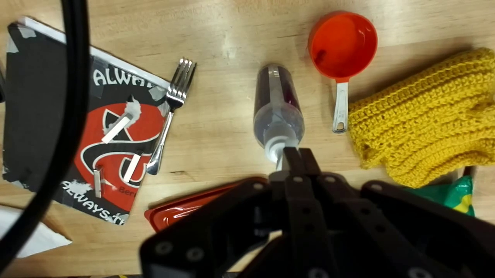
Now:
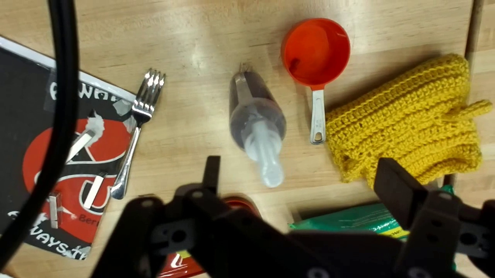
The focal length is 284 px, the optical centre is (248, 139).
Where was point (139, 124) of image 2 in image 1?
[172, 109]
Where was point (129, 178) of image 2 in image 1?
[162, 157]
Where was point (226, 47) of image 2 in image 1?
[255, 38]
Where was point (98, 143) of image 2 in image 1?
[136, 124]
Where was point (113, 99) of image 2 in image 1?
[148, 85]
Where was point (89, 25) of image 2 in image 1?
[127, 16]
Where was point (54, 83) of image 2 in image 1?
[96, 70]
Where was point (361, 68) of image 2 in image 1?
[387, 60]
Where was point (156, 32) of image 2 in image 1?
[189, 23]
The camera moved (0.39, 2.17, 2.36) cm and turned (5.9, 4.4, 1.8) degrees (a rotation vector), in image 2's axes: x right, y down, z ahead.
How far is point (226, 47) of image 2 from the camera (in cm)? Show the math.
In image 1: (255, 38)
Lens distortion: small
Corrected for the turn = (255, 38) rotated by (-5.9, -4.4, -1.8) degrees = (231, 70)
Disparity in y = 70 − 47 = 23 px
Pixels from centre = 70 − 139 = -69 px
Depth = (focal length × move down − pixels from centre × move ahead) ÷ disparity = (284 × 2.17 − (-69) × 2.36) ÷ 23 = (616.28 − (-162.84)) ÷ 23 = 779.12 ÷ 23 = 33.9 cm
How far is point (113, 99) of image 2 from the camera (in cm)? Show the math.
In image 1: (148, 85)
Lens distortion: small
Corrected for the turn = (148, 85) rotated by (-5.9, -4.4, -1.8) degrees = (123, 117)
Disparity in y = 117 − 99 = 18 px
Pixels from centre = 117 − 139 = -22 px
Depth = (focal length × move down − pixels from centre × move ahead) ÷ disparity = (284 × 2.17 − (-22) × 2.36) ÷ 18 = (616.28 − (-51.92)) ÷ 18 = 668.2 ÷ 18 = 37.1 cm
